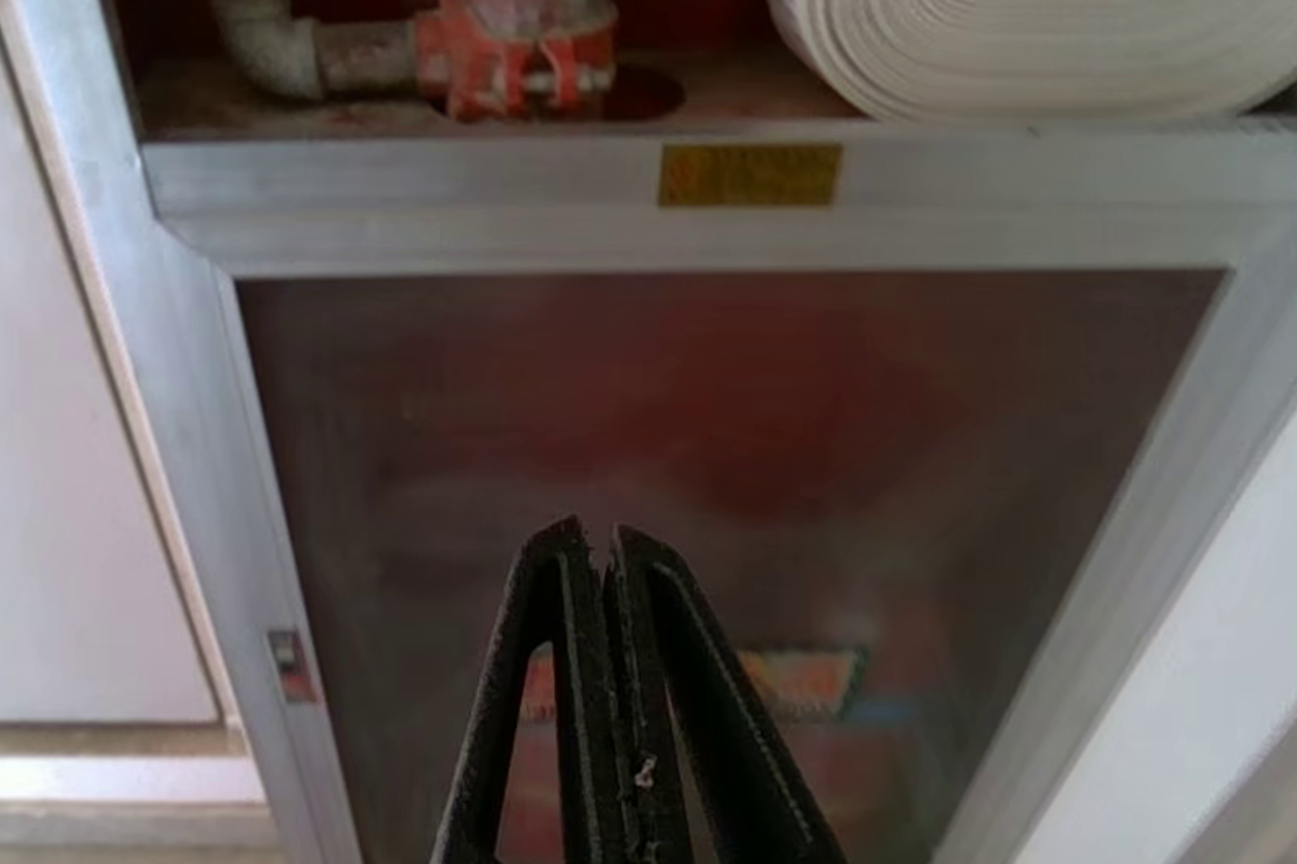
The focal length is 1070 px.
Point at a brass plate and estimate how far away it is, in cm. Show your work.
Position in the image: (749, 172)
Endpoints: (659, 175), (838, 175)
Span in the image = 838 - 659 = 179 px
True span ≈ 9.3 cm
Depth = focal length * true span / span in the image = 1070 * 9.3 / 179 = 55.6 cm
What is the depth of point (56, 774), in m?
1.26
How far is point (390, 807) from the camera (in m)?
0.98
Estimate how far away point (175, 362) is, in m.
0.64
